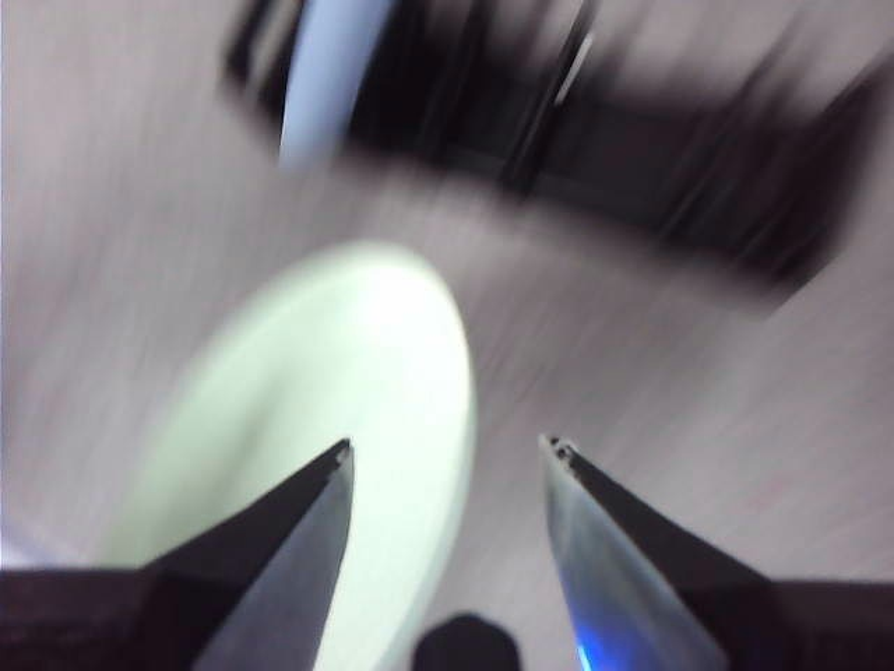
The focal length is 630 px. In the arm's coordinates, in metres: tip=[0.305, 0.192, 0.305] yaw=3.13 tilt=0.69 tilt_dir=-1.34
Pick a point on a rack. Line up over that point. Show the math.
Rack: at (671, 155)
Going straight down, the gripper lands at: (539, 501)
Gap right in the image ≈ 0.095 m
Gap up in the image ≈ 0.228 m
Image right, in the arm's axes = (cos(yaw), sin(yaw)) = (cos(3.13), sin(3.13)) = (-1.000, 0.012)
Image up, in the arm's axes = (-sin(yaw), cos(yaw)) = (-0.012, -1.000)
Move = gap right × image right + gap up × image up = 0.095 × (-1.000, 0.012) + 0.228 × (-0.012, -1.000) = (-0.098, -0.227) m
Target = tip + move = (0.305, 0.192) + (-0.098, -0.227) = (0.207, -0.035) m
Distance to move = √((-0.098)² + (-0.227)²) = 0.247 m
Already lined up (within 0.02 m)? 0.247 ≥ 0.02, so no
